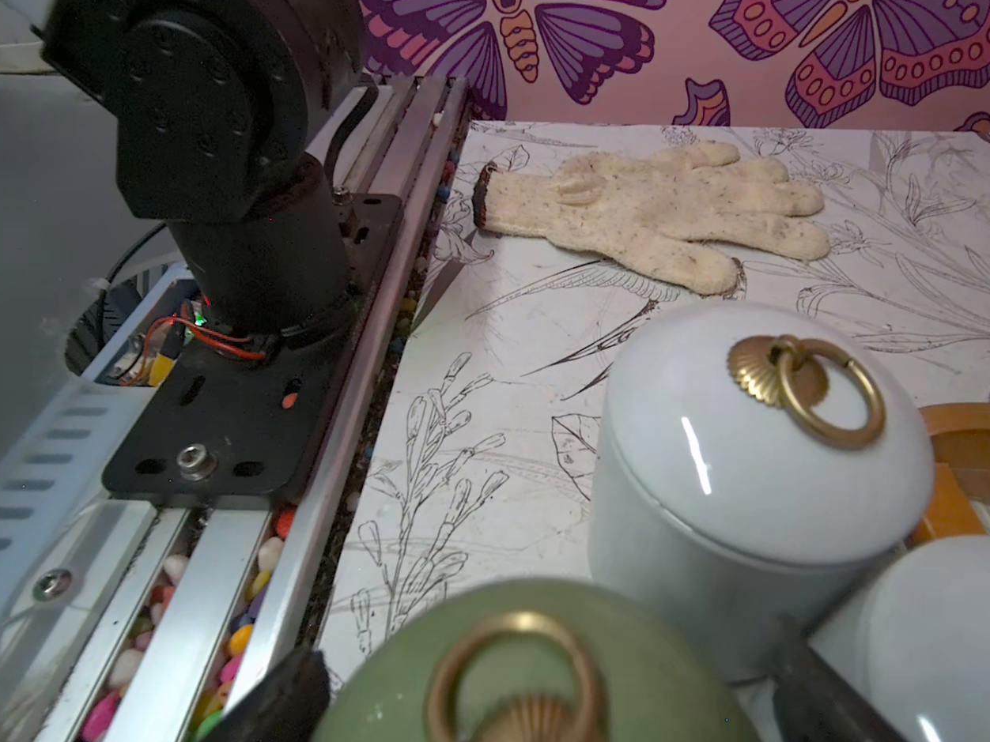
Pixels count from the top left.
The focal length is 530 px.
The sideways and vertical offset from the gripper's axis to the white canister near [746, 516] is four centimetres right and two centimetres up.
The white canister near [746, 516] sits eleven centimetres from the camera.
